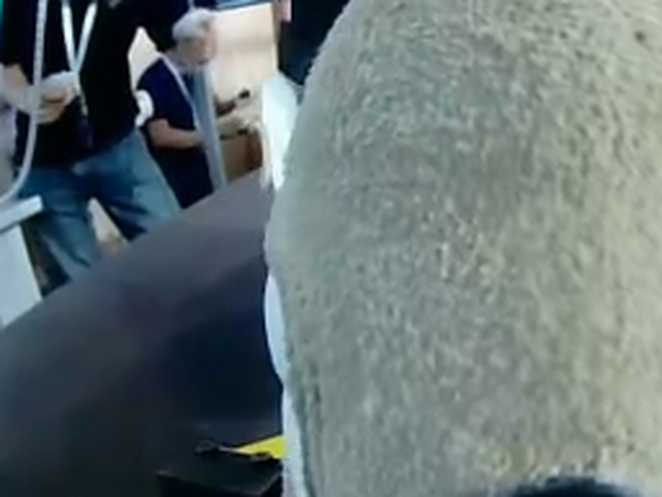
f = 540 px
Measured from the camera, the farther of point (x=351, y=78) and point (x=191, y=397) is point (x=191, y=397).
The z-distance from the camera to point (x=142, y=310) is 324 millimeters.
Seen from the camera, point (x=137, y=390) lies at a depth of 233 millimeters.
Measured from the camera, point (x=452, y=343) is 47 millimeters away.
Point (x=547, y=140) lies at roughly 45 millimeters from the camera.
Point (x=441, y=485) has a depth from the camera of 46 millimeters.
